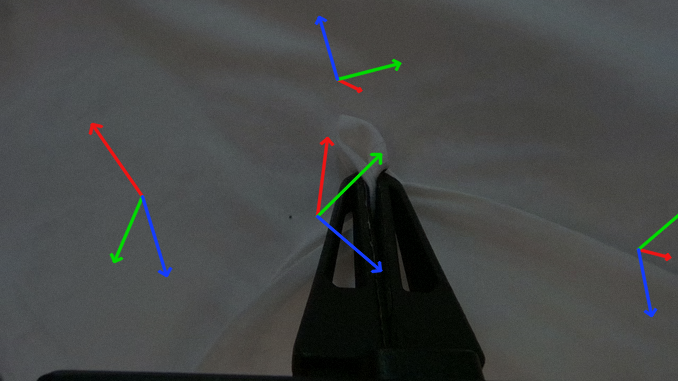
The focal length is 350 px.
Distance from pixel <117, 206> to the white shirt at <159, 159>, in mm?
25 mm

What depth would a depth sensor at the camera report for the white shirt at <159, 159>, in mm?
135 mm

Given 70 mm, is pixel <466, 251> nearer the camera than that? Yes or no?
no

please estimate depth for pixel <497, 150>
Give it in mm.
121 mm

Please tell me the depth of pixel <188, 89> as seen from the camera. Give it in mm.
133 mm

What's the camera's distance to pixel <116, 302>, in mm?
137 mm

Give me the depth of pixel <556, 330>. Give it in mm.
130 mm

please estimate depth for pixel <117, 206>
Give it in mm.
135 mm

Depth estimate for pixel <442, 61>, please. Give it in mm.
122 mm

